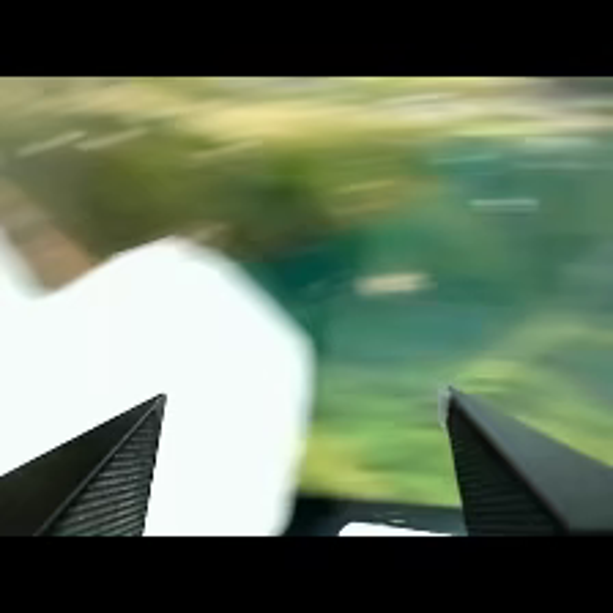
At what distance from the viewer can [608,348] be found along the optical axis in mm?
346

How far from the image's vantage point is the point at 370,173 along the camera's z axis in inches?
13.24

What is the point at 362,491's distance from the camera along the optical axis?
37.2 cm

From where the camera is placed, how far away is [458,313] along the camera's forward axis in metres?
0.349

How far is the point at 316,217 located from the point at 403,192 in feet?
0.153

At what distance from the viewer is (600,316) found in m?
0.343

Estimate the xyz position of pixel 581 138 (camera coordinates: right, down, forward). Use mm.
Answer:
(147, -89, 327)

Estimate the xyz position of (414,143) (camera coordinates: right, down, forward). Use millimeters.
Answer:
(65, -87, 331)

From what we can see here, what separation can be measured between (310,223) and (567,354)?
6.03 inches

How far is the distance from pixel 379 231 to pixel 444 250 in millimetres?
36

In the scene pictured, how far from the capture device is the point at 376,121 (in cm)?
33.2

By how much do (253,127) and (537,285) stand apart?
16.8 centimetres

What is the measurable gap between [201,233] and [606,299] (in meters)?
0.214

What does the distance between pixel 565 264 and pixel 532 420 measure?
0.284 ft

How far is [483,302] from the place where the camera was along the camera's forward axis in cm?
34.7

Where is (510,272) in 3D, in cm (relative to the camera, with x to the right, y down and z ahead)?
(11.7, -2.3, 34.2)

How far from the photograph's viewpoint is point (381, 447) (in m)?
0.366

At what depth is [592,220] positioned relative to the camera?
0.333 metres
